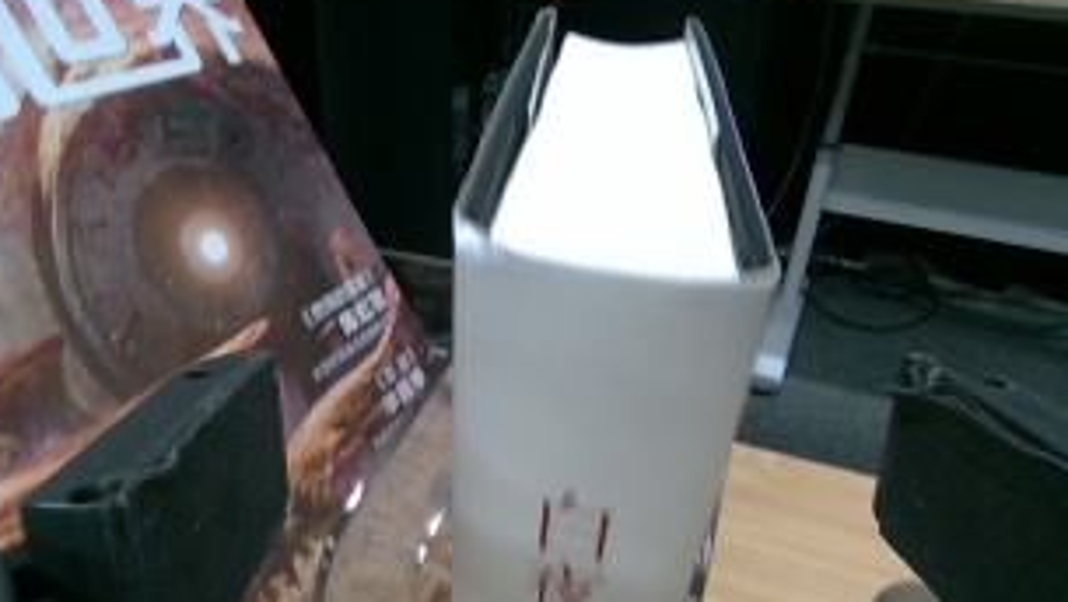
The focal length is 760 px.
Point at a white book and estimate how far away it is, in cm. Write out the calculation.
Position in the image: (604, 474)
Edge pixels: (452, 396), (746, 398)
Size in the image = √((746 - 452)² + (398 - 396)²) = 294 px
Physical size ≈ 3.9 cm
Depth = focal length · physical size / size in the image = 760 · 3.9 / 294 = 10.1 cm
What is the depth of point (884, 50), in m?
1.497
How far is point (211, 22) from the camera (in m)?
0.236
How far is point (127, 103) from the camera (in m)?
0.210
